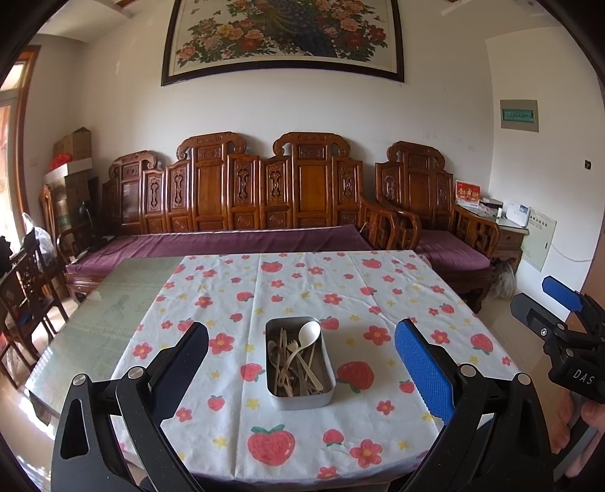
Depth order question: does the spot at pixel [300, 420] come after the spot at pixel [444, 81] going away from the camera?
no
